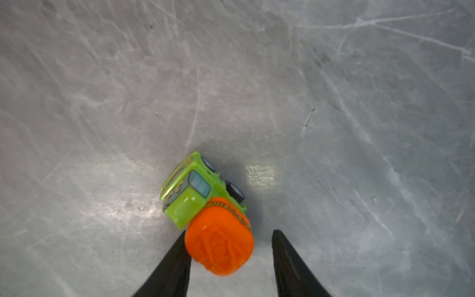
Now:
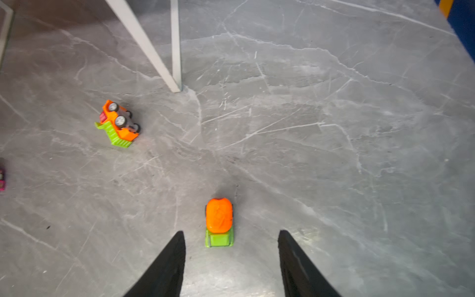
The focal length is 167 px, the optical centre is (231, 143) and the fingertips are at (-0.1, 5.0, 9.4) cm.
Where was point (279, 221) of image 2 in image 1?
[352, 181]
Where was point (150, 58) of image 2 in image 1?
out of view
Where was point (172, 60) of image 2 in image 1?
out of view
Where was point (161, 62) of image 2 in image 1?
out of view
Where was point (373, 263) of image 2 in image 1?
[428, 250]
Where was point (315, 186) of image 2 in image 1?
[415, 147]
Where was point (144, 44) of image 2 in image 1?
out of view
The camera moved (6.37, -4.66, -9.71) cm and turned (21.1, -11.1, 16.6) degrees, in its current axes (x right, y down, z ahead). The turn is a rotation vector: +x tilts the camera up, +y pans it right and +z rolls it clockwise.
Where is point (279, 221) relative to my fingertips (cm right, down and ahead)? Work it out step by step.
In image 1: (352, 181)
Lens distortion: small
Corrected for the turn = (352, 181) rotated by (-21.1, 11.1, -16.6) degrees = (453, 212)
Shift in x = 453 - 279 = 174 px
Pixels from centre = 453 - 231 = 222 px
Depth = (focal length * move right - pixels from centre * move ahead) / shift = (167 * 6.37 - 222 * (-9.71)) / 174 = (1063.79 - (-2155.62)) / 174 = 3219.41 / 174 = 18.5 cm
Right of the camera ≈ 5.3 cm
Down from the camera ≈ 8.1 cm
From the fingertips = (right, down, depth) - fingertips = (5.3, 8.1, 18.5) - (-0.1, 5.0, 9.4) = (5.4, 3.1, 9.1) cm
If I closed now, would that point be between the fingertips? no
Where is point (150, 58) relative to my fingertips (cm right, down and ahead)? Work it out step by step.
In image 1: out of view, so can't triangulate
Estimated depth ≈ 16.8 cm
Right of the camera ≈ -8.1 cm
Down from the camera ≈ -8.0 cm
From the fingertips = (right, down, depth) - fingertips = (-8.1, -8.0, 16.8) - (-0.1, 5.0, 9.4) = (-8.0, -13.0, 7.4) cm
If I closed now, would that point be between the fingertips? no
